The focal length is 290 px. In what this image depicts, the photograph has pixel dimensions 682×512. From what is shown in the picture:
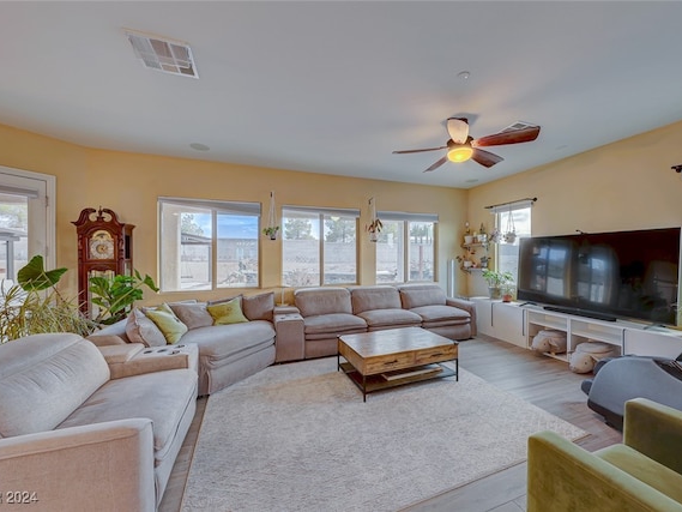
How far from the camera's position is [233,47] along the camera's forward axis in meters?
1.91

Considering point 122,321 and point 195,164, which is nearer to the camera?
point 122,321

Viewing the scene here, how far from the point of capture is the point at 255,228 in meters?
4.62

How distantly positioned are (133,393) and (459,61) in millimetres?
3133

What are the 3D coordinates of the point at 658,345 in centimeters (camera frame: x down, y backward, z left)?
(88, -265, -313)

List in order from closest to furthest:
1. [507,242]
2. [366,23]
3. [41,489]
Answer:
1. [41,489]
2. [366,23]
3. [507,242]

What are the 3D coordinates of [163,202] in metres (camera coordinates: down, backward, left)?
(-0.77, -4.20, 2.51)

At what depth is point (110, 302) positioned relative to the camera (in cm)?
331

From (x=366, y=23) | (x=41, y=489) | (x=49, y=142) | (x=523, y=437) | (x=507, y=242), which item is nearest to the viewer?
(x=41, y=489)

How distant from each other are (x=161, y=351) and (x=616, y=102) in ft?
15.0

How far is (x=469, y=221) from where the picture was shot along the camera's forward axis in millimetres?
5768

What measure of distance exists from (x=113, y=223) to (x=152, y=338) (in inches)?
69.4

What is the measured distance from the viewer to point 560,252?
377 centimetres

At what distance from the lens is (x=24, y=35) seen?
186 cm

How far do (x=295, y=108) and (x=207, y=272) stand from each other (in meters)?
2.88

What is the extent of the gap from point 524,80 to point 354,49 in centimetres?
136

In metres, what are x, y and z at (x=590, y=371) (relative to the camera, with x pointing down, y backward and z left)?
(1.34, -3.20, -2.92)

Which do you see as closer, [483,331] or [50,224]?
[50,224]

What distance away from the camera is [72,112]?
287 cm

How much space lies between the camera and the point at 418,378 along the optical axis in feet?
9.63

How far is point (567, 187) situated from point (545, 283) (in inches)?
54.8

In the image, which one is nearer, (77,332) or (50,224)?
(77,332)

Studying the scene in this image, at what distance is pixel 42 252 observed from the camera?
3533 mm
